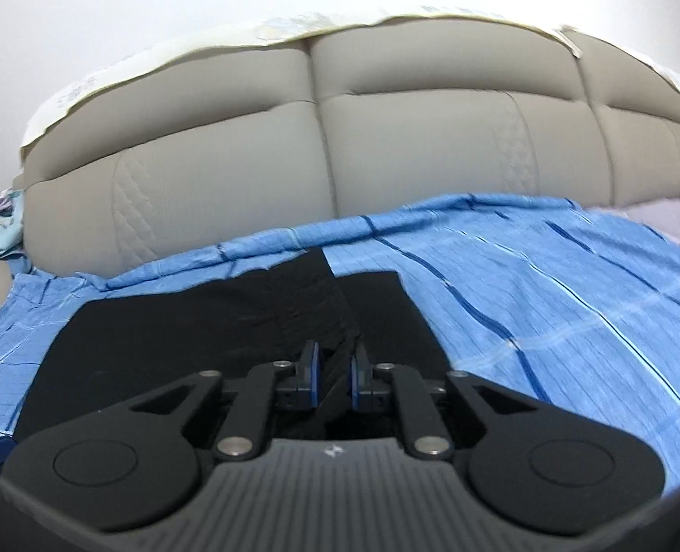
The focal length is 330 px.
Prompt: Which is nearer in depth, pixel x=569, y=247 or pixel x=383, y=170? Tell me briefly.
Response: pixel x=569, y=247

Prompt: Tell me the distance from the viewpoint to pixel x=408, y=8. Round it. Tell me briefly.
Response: It's about 20 inches away.

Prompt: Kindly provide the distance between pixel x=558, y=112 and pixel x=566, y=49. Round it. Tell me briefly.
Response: About 9 inches apart.

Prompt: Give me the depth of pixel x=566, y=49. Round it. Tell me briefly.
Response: It's about 21 inches away.

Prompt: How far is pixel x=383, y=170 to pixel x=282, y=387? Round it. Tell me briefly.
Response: My estimate is 19 inches.

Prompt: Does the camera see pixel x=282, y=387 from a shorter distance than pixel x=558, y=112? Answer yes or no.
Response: Yes.

